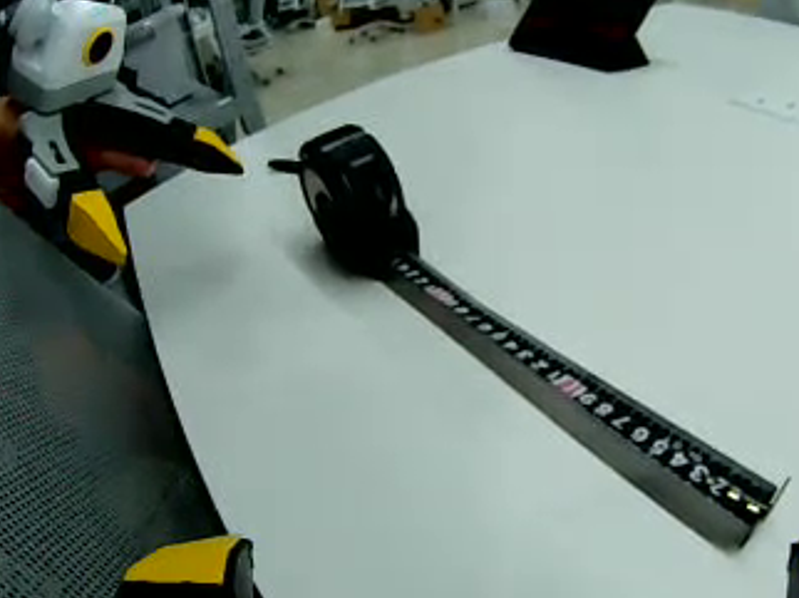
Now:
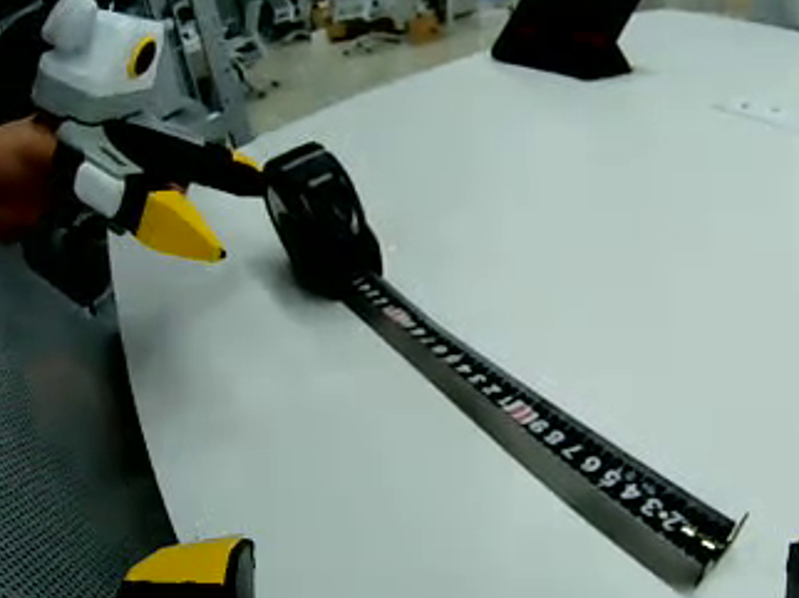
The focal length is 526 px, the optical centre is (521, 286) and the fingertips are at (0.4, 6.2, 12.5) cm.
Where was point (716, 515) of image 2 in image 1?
[759, 481]
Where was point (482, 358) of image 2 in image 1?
[528, 335]
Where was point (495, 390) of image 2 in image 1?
[542, 366]
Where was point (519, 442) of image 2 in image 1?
[568, 414]
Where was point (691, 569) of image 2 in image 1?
[737, 530]
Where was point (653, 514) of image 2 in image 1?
[701, 480]
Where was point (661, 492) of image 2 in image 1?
[707, 460]
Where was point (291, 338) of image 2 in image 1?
[327, 316]
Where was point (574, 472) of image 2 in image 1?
[625, 441]
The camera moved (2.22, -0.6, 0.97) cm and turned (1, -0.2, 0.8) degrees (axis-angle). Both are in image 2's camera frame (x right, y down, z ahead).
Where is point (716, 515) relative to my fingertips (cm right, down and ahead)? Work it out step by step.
In image 1: (759, 481)
Lens distortion: too large to triangulate
Estimated depth ≈ 16.5 cm
Right of the camera ≈ 6.9 cm
Down from the camera ≈ 8.1 cm
From the fingertips = (right, down, depth) − fingertips = (6.9, 8.1, 16.5) − (0.4, 6.2, 12.5) = (6.5, 1.9, 4.0) cm
Would closing now pinch that exact spot? no
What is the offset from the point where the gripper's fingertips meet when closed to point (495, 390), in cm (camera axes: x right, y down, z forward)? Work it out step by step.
In image 1: (542, 366)
Lens distortion: small
Corrected for the turn = (542, 366) rotated by (-1, 0.2, -0.8) degrees = (545, 375)
Parallax in x = 545 − 495 = 50 px
Pixels from centre = 545 − 521 = 24 px
Depth = (focal length × move right − pixels from centre × move ahead) / parallax = (526 × 2.22 − 24 × 0.97) / 50 = (1167.72 − 23.28) / 50 = 1144.44 / 50 = 22.9 cm
Right of the camera = (x − centre x) × depth / focal length = (495 − 521) × 22.9 / 526 = -1.1 cm
Down from the camera = (y − centre y) × depth / focal length = (390 − 286) × 22.9 / 526 = 4.5 cm
From the fingertips = (right, down, depth) − fingertips = (-1.1, 4.5, 22.9) − (0.4, 6.2, 12.5) = (-1.5, -1.7, 10.4) cm
Would closing now pinch that exact spot? no
